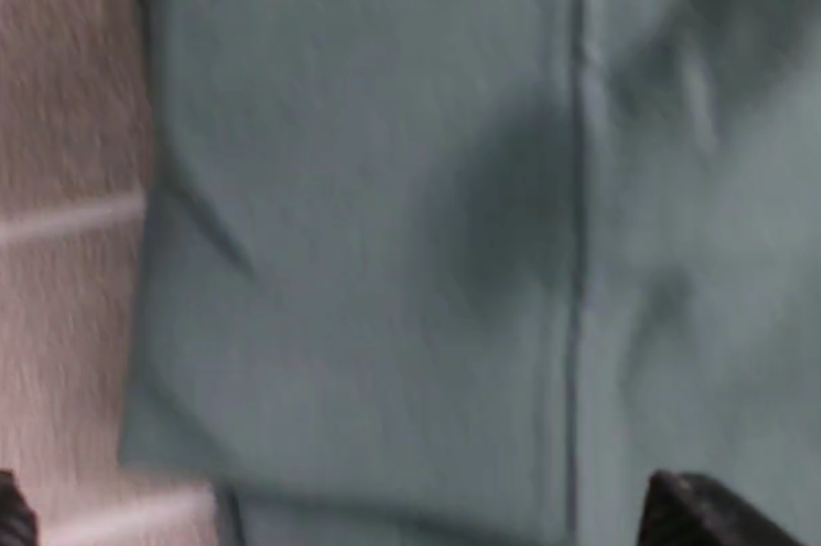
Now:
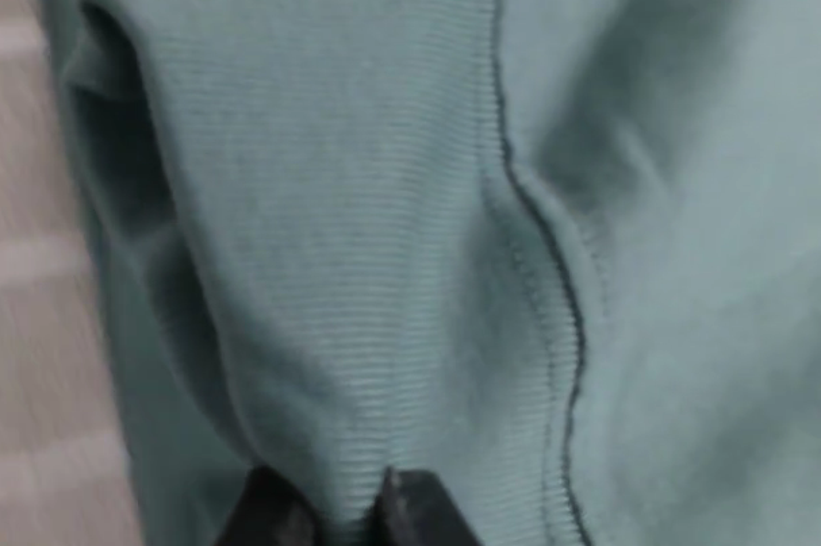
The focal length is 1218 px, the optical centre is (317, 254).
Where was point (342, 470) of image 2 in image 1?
moved
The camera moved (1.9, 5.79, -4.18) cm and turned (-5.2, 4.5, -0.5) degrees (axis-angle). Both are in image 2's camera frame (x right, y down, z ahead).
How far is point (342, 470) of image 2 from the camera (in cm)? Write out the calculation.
Same point in image 1: it moved, so can't triangulate
Estimated depth: about 10.4 cm
